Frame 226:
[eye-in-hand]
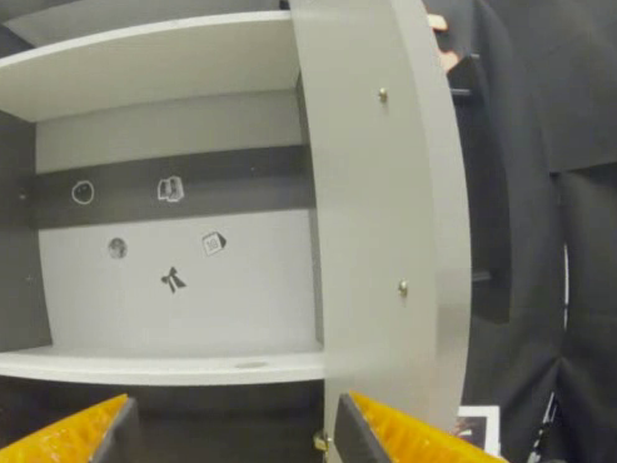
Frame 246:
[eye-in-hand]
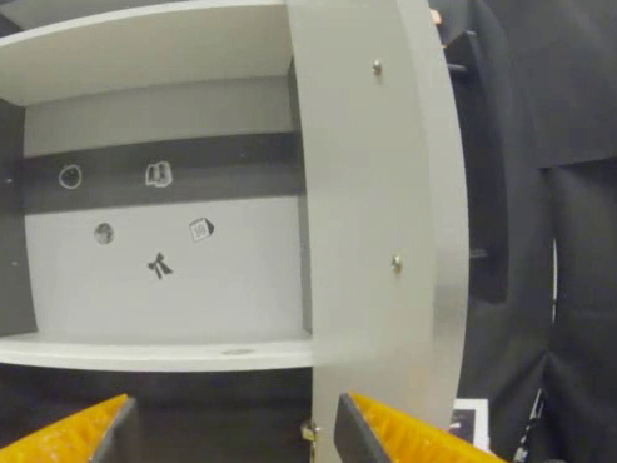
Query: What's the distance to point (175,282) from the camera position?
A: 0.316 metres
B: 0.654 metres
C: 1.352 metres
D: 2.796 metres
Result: B
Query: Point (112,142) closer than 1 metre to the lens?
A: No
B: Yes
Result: B
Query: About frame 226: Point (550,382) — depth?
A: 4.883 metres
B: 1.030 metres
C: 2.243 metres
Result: B
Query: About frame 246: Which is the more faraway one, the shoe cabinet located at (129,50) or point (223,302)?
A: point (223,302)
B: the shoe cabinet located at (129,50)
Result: A
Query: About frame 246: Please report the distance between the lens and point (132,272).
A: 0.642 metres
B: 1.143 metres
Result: A
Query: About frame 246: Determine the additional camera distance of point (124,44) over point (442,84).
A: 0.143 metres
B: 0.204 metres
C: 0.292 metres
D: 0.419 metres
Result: C
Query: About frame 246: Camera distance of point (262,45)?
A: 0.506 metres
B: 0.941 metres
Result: A
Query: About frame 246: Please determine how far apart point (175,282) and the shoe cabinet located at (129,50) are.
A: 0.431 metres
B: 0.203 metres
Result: A
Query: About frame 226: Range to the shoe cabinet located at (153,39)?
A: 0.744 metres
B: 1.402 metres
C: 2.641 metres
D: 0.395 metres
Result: D
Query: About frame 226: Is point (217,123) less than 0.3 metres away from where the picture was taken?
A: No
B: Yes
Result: A
